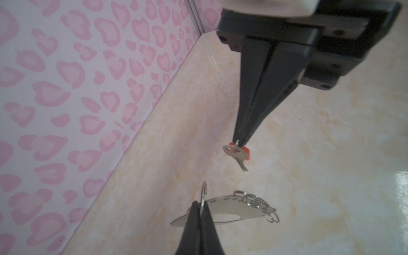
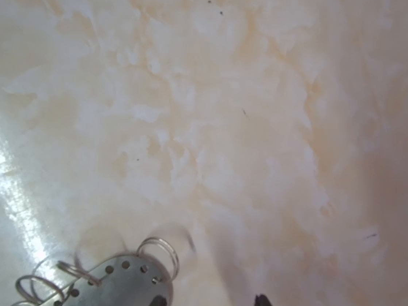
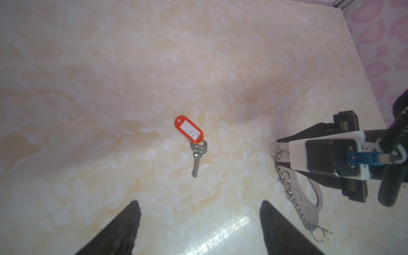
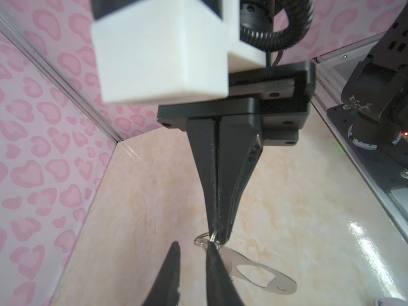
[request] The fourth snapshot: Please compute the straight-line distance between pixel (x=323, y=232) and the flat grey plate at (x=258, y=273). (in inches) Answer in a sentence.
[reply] Pixel (x=323, y=232) and the flat grey plate at (x=258, y=273) are 5.0 inches apart.
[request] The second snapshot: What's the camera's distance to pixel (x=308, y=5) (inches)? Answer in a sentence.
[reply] The estimated depth of pixel (x=308, y=5) from the camera is 5.3 inches.
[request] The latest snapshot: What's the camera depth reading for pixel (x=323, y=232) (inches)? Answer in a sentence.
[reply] In camera coordinates, pixel (x=323, y=232) has a depth of 11.9 inches.
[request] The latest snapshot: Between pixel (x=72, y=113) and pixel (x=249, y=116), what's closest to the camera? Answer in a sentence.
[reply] Of pixel (x=72, y=113) and pixel (x=249, y=116), nearest the camera position is pixel (x=249, y=116).
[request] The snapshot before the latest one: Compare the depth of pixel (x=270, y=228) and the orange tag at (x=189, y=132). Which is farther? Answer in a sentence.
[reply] Of the two, pixel (x=270, y=228) and the orange tag at (x=189, y=132), the farther is the orange tag at (x=189, y=132).
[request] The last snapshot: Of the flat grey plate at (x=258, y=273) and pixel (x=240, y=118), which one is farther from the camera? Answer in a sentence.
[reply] Comparing pixel (x=240, y=118) with the flat grey plate at (x=258, y=273), the object at greater depth is the flat grey plate at (x=258, y=273).
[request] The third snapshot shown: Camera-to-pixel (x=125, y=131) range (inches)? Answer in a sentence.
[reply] The scene depth at pixel (x=125, y=131) is 7.3 inches.
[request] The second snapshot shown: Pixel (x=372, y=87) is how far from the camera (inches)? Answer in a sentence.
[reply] From where the picture was taken, pixel (x=372, y=87) is about 5.5 inches away.
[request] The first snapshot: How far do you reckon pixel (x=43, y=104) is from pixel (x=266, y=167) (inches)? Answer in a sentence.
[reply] The segment joining pixel (x=43, y=104) and pixel (x=266, y=167) has a length of 20.5 inches.
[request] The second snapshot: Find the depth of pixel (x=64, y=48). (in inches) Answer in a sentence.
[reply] Pixel (x=64, y=48) is at a depth of 4.9 inches.
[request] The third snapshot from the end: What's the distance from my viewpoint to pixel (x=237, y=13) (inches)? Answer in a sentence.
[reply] Pixel (x=237, y=13) sits 5.2 inches from the camera.
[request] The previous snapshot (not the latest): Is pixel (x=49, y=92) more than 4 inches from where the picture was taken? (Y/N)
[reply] Y
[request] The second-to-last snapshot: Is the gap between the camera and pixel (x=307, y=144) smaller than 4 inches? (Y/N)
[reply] N
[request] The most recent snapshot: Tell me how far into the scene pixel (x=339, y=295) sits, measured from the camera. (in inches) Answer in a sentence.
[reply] The camera's distance to pixel (x=339, y=295) comes out to 10.0 inches.
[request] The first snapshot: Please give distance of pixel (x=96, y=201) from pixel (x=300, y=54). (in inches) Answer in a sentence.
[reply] Going straight from pixel (x=96, y=201) to pixel (x=300, y=54) covers 21.7 inches.
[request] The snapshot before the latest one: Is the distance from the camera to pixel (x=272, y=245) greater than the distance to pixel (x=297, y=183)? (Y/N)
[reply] N
